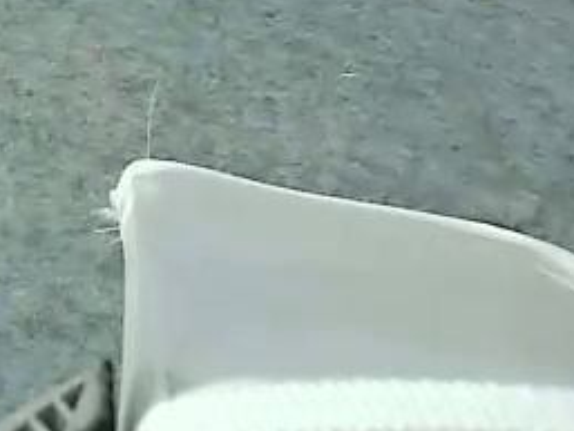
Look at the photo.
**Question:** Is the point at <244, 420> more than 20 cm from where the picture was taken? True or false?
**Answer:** false

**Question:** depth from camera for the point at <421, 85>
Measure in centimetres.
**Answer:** Close to 36.2 cm.

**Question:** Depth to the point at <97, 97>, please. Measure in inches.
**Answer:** 13.4 in from the camera.

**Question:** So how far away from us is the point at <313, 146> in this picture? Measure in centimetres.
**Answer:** Approximately 33.9 cm.

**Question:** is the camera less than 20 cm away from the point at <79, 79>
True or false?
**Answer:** false

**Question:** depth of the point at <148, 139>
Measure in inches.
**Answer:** Depth: 13.0 in.

